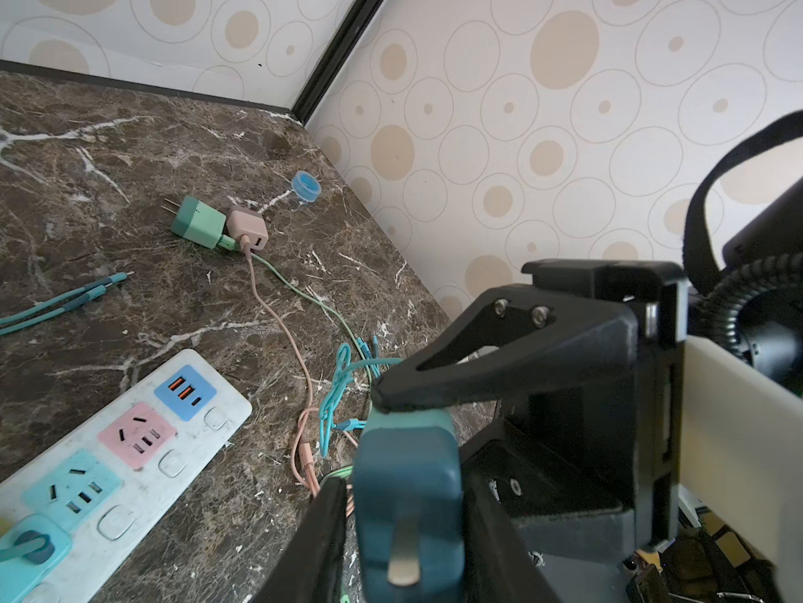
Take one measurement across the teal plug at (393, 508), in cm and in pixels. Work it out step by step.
Physical size ≈ 2.5 cm
Edge pixels: (354, 511), (462, 505)
Size in pixels = sqrt((462 - 354)^2 + (511 - 505)^2) = 108 px
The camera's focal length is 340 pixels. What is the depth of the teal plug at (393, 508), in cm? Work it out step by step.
Depth = focal length * physical size / size in pixels = 340 * 2.5 / 108 = 7.9 cm
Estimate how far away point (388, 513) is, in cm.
7.9
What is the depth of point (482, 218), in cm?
71.1
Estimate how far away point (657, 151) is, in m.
0.57
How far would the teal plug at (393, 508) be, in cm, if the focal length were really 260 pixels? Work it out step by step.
Depth = focal length * physical size / size in pixels = 260 * 2.5 / 108 = 6.0 cm
